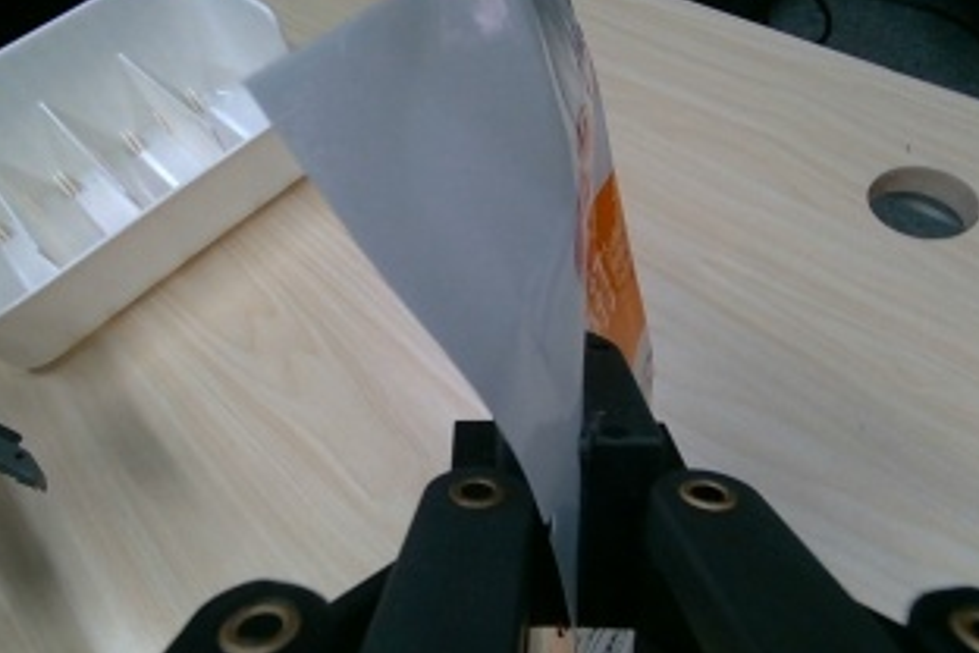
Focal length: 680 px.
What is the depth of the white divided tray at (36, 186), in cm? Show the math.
Actual span ≈ 16.5 cm
Edges: (3, 47), (140, 291)
Span in the image = √((140 − 3)² + (291 − 47)²) = 280 px
Distance = focal length × actual span / span in the image = 680 × 16.5 / 280 = 40.1 cm
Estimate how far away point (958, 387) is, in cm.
27.9
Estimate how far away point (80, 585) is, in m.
0.299
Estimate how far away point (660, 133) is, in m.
0.393
